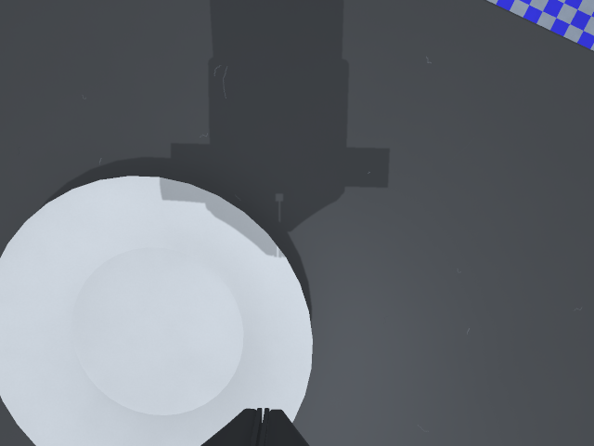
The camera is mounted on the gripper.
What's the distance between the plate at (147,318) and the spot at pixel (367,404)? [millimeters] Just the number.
120
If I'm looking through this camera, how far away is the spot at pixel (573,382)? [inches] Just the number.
6.7
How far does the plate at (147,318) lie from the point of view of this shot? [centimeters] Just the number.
17.1
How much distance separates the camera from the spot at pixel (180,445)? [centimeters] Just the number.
17.1
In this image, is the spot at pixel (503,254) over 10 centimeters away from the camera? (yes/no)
yes
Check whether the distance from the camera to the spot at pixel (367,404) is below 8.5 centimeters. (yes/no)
no
